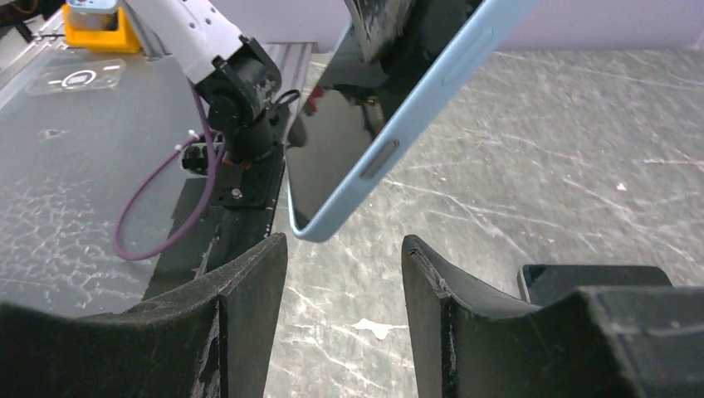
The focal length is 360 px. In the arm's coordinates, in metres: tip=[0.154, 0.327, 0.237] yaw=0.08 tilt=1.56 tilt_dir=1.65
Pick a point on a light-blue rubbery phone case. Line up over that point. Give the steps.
Light-blue rubbery phone case: pixel (358, 186)
Spot straight below the gripper: (344, 242)
Offset right in the picture ~ 0.007 m
Offset up in the picture ~ 0.001 m
Picture right, in the arm's axes = (cos(yaw), sin(yaw)) = (cos(0.08), sin(0.08)) = (0.997, 0.080)
Picture up, in the arm's axes = (-sin(yaw), cos(yaw)) = (-0.080, 0.997)
Move = offset right * picture right + offset up * picture up = 0.007 * (0.997, 0.080) + 0.001 * (-0.080, 0.997) = (0.007, 0.002) m
Target = tip + move = (0.154, 0.327) + (0.007, 0.002) = (0.161, 0.329) m
Distance to move = sqrt(0.007**2 + 0.002**2) = 0.007 m
Already lined up (within 0.02 m)? 0.007 < 0.02, so yes
